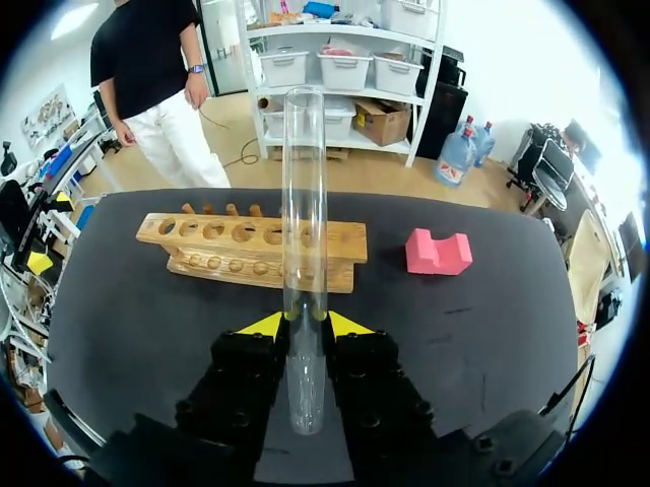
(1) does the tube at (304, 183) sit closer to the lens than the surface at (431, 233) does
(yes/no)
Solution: Yes.
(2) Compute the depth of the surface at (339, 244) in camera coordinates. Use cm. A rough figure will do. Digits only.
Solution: 17
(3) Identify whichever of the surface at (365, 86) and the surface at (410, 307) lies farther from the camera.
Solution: surface at (365, 86)
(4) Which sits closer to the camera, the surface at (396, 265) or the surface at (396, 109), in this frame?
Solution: surface at (396, 265)
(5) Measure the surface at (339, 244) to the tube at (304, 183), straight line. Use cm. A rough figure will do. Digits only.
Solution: 8
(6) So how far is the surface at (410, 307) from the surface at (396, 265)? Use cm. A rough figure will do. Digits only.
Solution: 6
